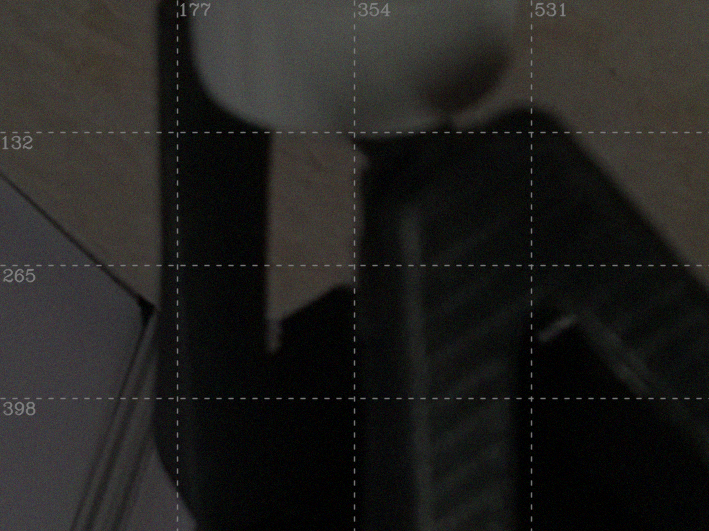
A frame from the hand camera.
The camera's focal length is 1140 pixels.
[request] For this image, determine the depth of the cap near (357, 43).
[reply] 3.6 in
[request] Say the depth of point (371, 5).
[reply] 3.5 in
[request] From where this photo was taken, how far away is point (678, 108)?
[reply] 21.3 in
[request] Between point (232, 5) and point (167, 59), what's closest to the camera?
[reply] Point (232, 5)
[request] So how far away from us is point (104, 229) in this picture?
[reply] 32.6 in
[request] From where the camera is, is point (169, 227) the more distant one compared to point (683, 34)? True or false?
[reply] False
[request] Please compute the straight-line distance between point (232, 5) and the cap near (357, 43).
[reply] 0.4 in
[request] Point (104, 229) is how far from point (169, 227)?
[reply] 28.2 in
